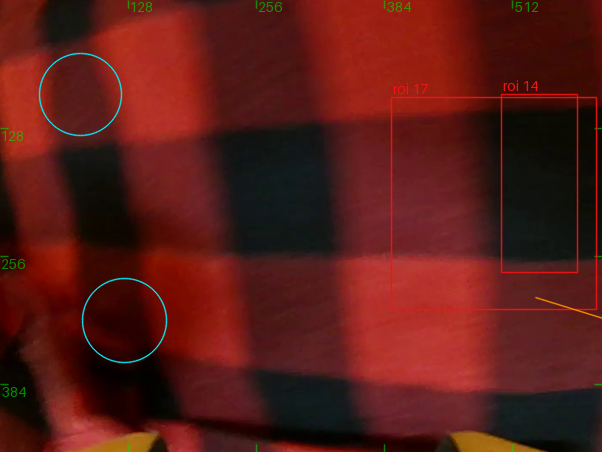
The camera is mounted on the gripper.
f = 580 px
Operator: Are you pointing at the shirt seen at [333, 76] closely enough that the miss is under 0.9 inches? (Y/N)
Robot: N
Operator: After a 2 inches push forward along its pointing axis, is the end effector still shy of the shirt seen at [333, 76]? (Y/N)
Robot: Y
